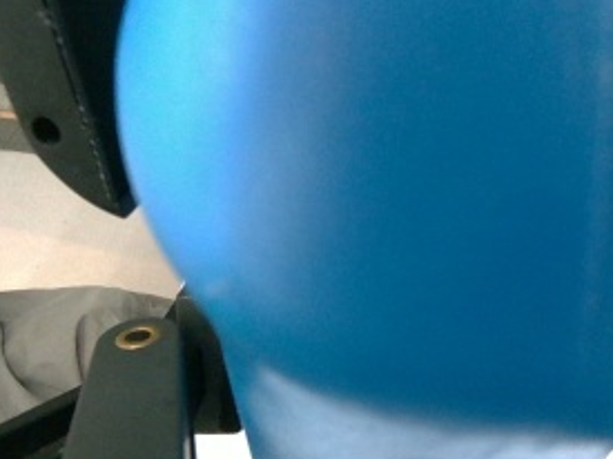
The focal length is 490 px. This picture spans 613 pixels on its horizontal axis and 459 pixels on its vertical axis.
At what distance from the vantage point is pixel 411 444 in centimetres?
6.5

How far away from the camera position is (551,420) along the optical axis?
57 mm

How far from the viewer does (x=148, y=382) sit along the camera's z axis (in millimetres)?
73

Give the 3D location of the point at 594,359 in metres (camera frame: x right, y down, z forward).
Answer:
(0.031, 0.014, 0.050)

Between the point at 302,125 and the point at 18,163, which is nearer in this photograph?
the point at 302,125

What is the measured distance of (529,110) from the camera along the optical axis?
4.1 cm

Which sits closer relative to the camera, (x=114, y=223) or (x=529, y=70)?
(x=529, y=70)

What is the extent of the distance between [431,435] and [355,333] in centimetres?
2.1

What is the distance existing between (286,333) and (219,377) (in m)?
0.039

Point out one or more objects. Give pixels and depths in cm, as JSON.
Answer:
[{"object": "blue bottle", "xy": [471, 179], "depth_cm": 4.4}]

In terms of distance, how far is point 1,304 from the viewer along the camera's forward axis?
16.42 inches

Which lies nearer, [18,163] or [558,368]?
[558,368]

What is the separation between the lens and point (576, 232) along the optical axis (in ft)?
0.145

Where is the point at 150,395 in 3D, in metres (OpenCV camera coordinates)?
(-0.022, 0.023, 0.070)

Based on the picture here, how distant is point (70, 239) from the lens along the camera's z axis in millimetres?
1171

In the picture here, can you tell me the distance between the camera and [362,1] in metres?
0.040

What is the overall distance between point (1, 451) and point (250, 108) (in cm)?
6.6

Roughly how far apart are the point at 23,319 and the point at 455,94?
421 mm
